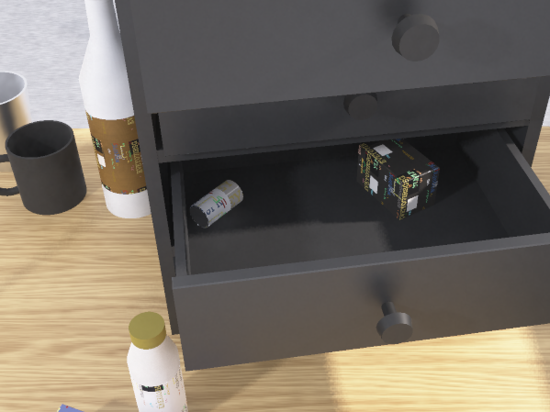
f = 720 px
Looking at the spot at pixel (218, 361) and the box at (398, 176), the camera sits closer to the spot at pixel (218, 361).
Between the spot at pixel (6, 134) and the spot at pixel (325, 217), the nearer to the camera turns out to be the spot at pixel (325, 217).
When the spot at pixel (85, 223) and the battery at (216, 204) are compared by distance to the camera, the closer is the battery at (216, 204).
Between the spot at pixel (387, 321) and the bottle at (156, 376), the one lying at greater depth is the bottle at (156, 376).
